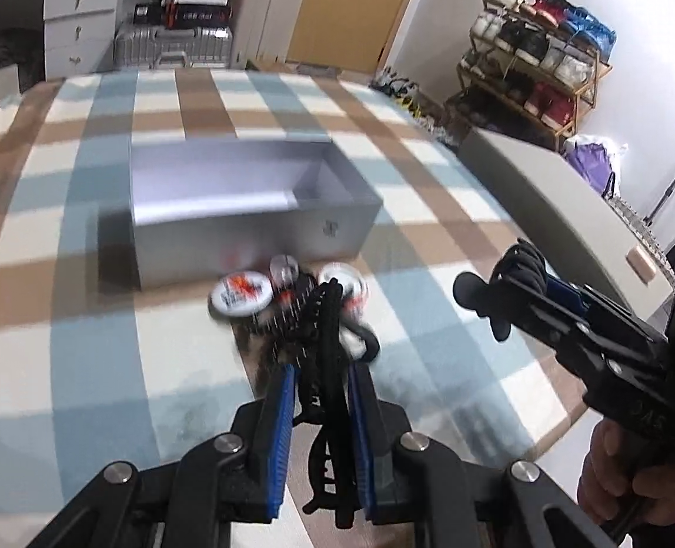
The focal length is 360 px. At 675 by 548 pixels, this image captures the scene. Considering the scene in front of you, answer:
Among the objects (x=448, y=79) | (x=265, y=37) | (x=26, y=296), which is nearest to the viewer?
(x=26, y=296)

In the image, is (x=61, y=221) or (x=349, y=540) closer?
(x=349, y=540)

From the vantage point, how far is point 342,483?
0.328ft

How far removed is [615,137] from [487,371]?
4.941 ft

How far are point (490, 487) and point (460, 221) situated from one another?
0.384 meters

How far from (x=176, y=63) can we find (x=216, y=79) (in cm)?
89.9

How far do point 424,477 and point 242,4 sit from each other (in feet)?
5.582

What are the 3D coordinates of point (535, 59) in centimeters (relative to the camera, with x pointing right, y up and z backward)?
(82.7, 89.0, -113.5)

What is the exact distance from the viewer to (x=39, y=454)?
13.0 cm

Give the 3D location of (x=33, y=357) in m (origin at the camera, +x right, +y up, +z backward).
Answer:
(-0.191, -0.051, -0.163)

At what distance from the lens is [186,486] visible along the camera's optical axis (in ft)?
0.200

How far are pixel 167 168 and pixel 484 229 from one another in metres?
0.362

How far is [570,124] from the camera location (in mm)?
1187

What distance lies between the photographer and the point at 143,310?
21.6 cm

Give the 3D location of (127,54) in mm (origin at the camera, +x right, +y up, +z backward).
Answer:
(-768, 834, -1001)

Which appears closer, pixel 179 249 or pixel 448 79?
pixel 179 249

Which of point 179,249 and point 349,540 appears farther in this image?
point 179,249

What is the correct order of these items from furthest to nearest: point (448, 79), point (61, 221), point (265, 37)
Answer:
point (448, 79) → point (265, 37) → point (61, 221)

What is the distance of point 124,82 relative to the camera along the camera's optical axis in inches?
17.08

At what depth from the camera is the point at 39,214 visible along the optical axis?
0.764 feet

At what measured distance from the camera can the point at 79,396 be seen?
16.3cm

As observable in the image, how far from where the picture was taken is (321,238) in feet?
0.883

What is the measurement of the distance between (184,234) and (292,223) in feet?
0.239
